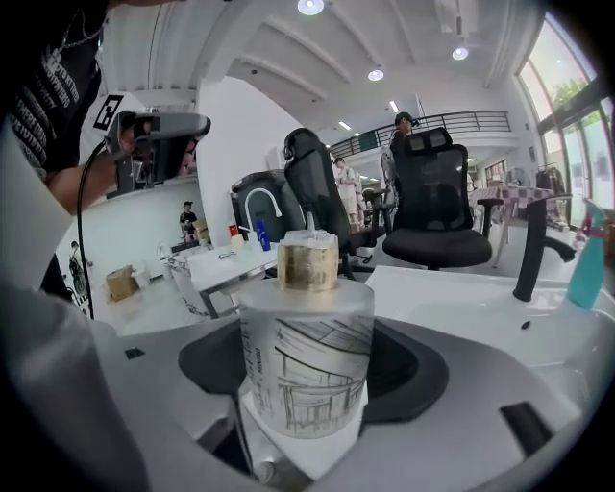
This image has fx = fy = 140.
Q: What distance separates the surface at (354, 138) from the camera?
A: It's about 539.9 cm away.
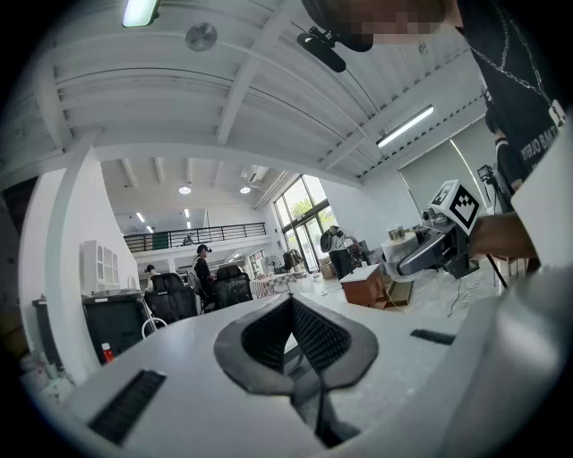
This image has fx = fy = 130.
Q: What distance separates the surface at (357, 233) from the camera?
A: It's about 405.5 cm away.
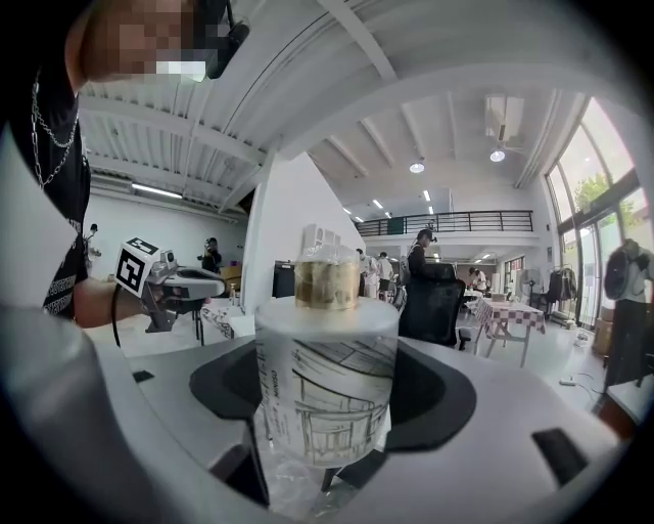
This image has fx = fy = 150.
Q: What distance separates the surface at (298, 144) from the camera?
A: It's about 150.0 cm away.
